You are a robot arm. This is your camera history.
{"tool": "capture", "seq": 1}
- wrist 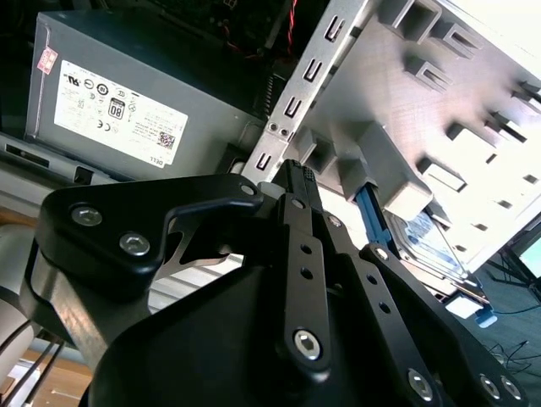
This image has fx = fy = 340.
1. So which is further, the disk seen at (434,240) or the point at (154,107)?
The disk seen at (434,240) is deeper.
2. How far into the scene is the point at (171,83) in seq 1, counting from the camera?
0.196 meters from the camera.
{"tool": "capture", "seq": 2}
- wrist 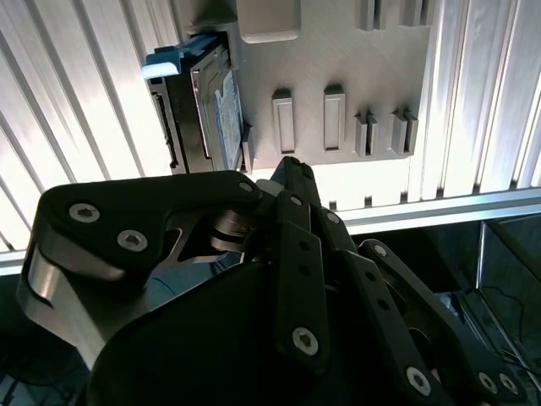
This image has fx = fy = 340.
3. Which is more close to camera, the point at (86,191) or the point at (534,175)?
I'd say the point at (86,191).
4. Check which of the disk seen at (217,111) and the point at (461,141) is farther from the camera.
The point at (461,141), it's more distant.
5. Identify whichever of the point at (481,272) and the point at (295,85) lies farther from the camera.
The point at (481,272) is further.
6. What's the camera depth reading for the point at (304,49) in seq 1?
It's 0.183 meters away.
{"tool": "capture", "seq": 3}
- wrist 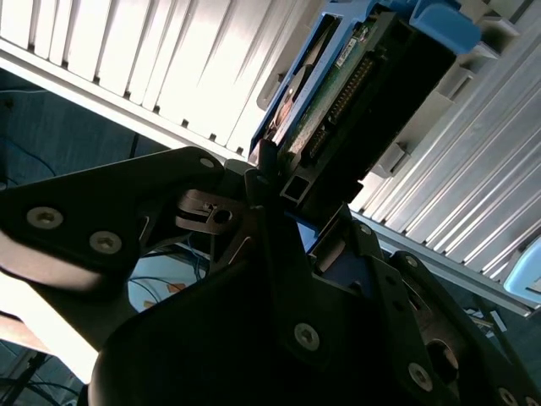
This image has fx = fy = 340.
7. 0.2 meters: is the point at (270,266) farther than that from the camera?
No
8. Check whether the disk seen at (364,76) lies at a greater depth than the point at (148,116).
No
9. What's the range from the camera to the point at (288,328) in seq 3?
About 0.068 meters from the camera.
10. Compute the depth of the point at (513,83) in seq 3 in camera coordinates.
Estimated at 0.393 meters.
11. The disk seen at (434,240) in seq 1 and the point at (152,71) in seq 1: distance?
About 0.288 meters, straight-line.
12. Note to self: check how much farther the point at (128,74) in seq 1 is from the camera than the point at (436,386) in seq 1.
The gap is 0.129 meters.
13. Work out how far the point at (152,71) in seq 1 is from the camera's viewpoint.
Close to 0.192 meters.
